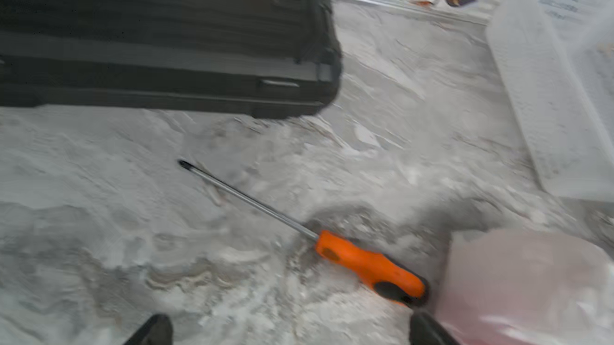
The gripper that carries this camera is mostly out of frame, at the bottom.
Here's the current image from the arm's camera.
Give me the in-plane correction for aiming the gripper at the plastic bag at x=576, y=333. In inches, please. Roughly is fine. Number only. Positive means left and down.
(-8, 4)
In this camera frame, is the black case at x=73, y=0 above or below where the gripper is pointing, i.e. should it move up or down?
up
Is the black case at x=73, y=0 on the left or right of the gripper as seen in the photo?
left
What is the lateral distance, with direction, from the gripper tips to the screwdriver (inches)? Roughly is fine. Number only. Count left as positive.
-4
By how much should the gripper move forward to bring its tips level with the screwdriver (inches)? Roughly is fine. Number only.
5
